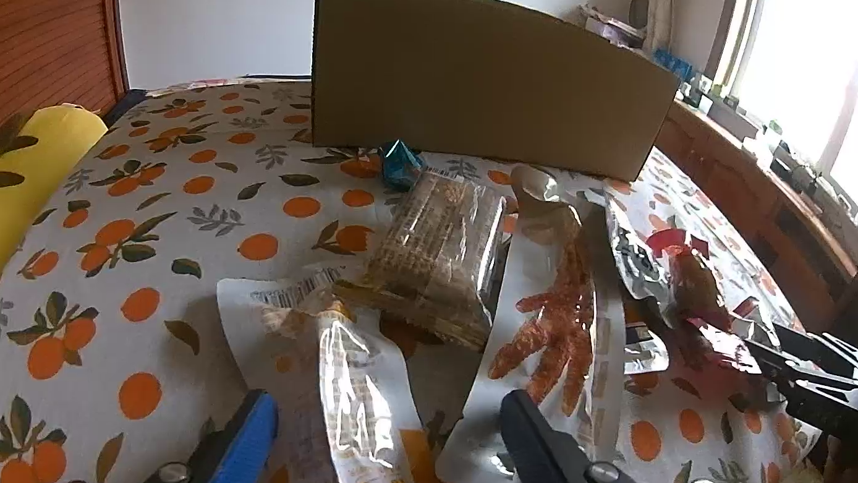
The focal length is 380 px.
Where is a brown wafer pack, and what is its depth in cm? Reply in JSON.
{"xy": [437, 250], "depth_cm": 14.7}
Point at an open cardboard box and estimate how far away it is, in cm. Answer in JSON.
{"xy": [487, 72], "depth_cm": 22.0}
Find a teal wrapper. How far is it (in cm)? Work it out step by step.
Position in the image: (400, 163)
Endpoints: (382, 181), (411, 150)
Size in pixels = sqrt((411 - 382)^2 + (181 - 150)^2) = 42 px
Real size ≈ 2.6 cm
Distance = focal length * real size / size in pixels = 380 * 2.6 / 42 = 23.5 cm
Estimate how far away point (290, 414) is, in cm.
11.5
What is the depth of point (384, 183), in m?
0.234
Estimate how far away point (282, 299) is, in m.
0.150
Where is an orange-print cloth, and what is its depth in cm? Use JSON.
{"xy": [104, 282], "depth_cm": 15.4}
